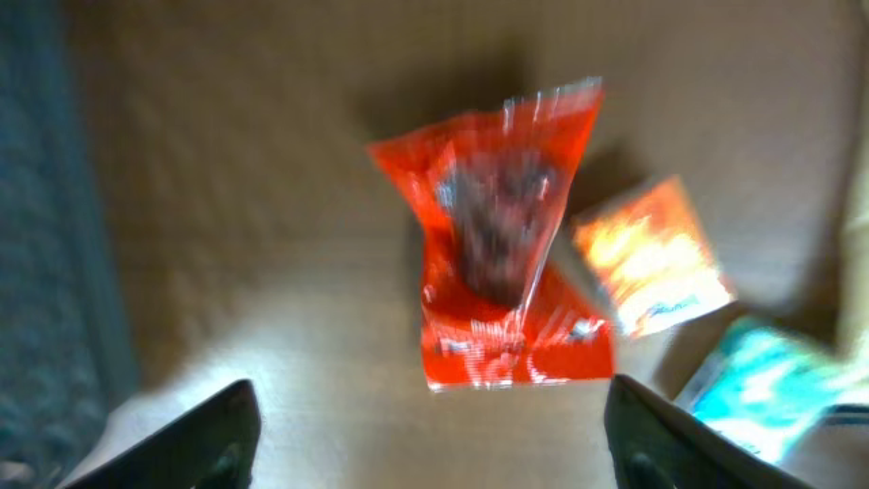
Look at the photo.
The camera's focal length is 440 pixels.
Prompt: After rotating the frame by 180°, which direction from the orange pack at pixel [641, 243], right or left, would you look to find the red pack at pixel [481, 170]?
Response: right

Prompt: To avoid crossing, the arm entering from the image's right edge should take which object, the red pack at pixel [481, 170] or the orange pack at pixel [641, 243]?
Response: the orange pack

